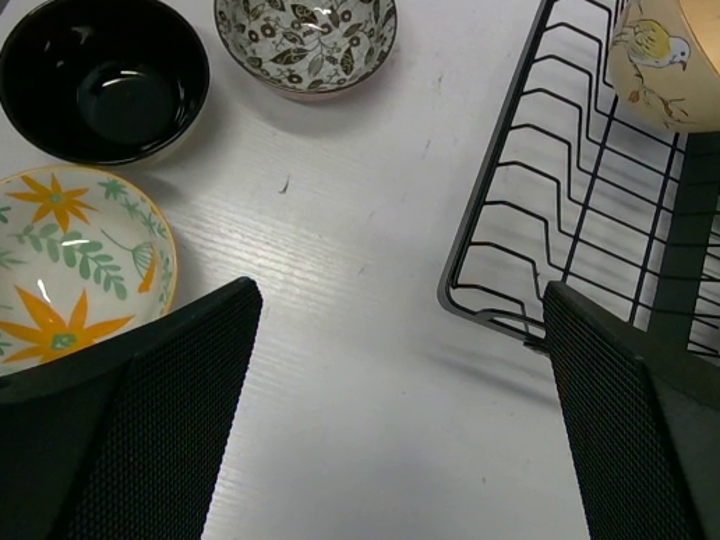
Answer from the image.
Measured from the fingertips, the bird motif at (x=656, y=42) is 8.9 inches away.
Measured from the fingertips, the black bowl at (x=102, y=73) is 12.2 inches away.
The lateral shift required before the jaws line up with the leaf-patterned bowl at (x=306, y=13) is 3.2 inches to the left.
